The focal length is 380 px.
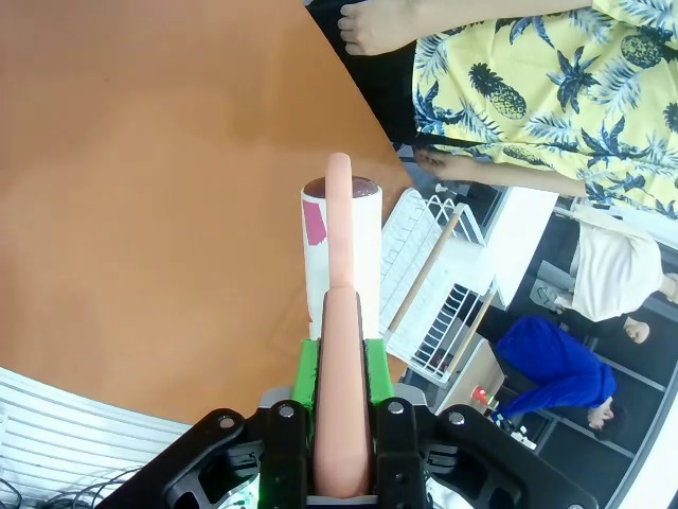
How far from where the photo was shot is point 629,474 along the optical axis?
2800 mm

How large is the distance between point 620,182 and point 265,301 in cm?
60.8

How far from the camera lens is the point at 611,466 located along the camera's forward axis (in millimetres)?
2999

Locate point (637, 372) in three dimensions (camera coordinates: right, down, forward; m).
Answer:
(3.353, 1.258, 3.244)

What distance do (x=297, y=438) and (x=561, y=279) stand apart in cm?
276.8

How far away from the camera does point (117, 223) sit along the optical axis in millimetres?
379

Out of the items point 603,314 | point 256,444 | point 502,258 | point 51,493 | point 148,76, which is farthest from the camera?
point 603,314

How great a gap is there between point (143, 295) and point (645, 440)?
475.6cm

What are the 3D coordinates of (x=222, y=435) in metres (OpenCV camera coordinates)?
(-0.030, 0.046, 0.091)

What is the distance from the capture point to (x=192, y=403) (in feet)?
1.78

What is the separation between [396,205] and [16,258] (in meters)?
0.64

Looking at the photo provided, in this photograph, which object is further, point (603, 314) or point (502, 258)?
point (603, 314)

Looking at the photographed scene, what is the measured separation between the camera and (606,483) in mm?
2947

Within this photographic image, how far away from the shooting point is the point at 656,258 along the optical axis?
1.61 meters

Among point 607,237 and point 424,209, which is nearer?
point 424,209

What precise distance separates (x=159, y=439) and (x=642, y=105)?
39.05 inches

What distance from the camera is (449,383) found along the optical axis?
181.7cm

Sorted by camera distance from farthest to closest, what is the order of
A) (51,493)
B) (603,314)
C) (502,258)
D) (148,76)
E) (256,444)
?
(603,314) > (502,258) > (51,493) > (148,76) > (256,444)

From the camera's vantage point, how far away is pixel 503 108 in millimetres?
543

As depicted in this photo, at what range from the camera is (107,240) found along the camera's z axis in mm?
376

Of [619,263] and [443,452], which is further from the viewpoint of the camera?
[619,263]

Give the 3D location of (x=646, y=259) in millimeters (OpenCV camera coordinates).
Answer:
(1716, -6, 1648)

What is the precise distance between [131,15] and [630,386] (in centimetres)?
483.9
